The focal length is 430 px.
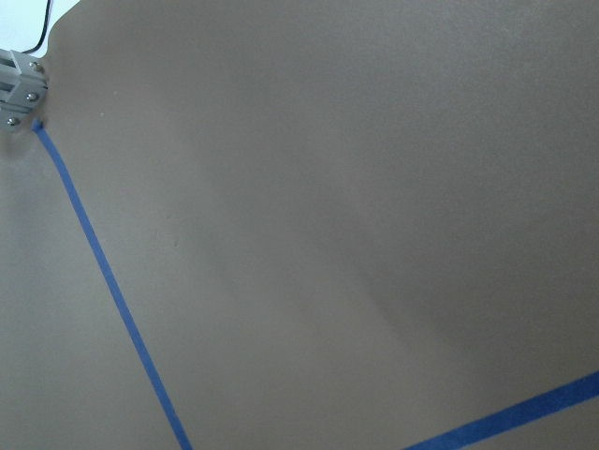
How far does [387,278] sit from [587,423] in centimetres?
11.4

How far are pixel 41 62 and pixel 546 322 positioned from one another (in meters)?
0.422

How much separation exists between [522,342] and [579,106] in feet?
0.377

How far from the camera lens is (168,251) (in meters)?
0.318

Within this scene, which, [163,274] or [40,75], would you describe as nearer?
[163,274]

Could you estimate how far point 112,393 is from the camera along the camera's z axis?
1.145 feet

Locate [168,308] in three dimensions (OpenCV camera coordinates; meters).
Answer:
(-0.097, 0.063, 0.319)

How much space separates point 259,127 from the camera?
27.9cm

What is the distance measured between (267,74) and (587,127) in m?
0.179

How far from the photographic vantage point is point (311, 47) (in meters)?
0.261

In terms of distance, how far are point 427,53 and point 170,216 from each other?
203mm

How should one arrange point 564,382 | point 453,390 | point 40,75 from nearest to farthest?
point 564,382, point 453,390, point 40,75

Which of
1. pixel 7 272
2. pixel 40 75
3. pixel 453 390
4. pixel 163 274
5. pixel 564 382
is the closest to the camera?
pixel 564 382

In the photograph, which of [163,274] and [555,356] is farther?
[163,274]

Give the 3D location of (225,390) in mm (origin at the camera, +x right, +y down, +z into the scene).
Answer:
(-51, 114, 296)

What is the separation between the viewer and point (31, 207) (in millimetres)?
394

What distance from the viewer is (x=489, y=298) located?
218 millimetres

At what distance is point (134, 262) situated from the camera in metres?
0.335

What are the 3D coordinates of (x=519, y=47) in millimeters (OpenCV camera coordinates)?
(107, -86, 210)

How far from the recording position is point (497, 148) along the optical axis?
0.215 metres

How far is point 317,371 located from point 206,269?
103 millimetres

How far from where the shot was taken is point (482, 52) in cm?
21.7
